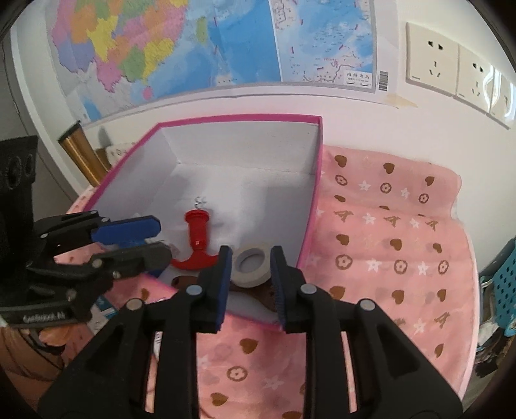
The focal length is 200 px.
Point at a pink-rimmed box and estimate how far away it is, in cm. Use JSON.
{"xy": [310, 226], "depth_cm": 13.8}
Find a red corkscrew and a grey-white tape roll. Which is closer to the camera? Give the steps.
Red corkscrew: pixel (197, 238), depth ≈ 24.9 cm
Grey-white tape roll: pixel (252, 266), depth ≈ 21.7 cm
Comparison: 21.7 < 24.9
Answer: grey-white tape roll
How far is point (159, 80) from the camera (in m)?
0.294
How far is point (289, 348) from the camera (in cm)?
16.1
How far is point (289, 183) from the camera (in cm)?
30.5
